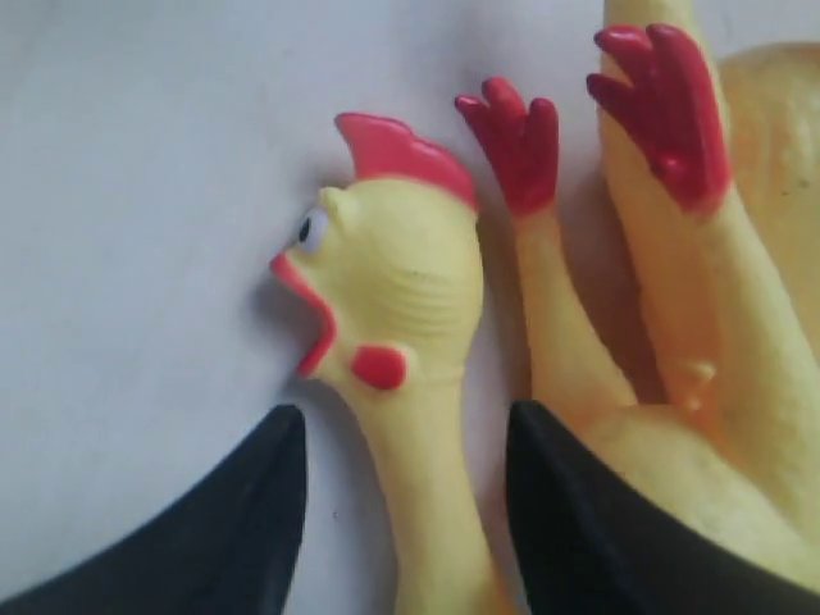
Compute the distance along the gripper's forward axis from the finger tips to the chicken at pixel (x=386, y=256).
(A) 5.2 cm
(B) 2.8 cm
(A) 5.2 cm
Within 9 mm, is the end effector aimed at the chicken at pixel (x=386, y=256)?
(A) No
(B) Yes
(A) No
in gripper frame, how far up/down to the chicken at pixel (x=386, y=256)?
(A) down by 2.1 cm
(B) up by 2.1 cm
(B) up by 2.1 cm
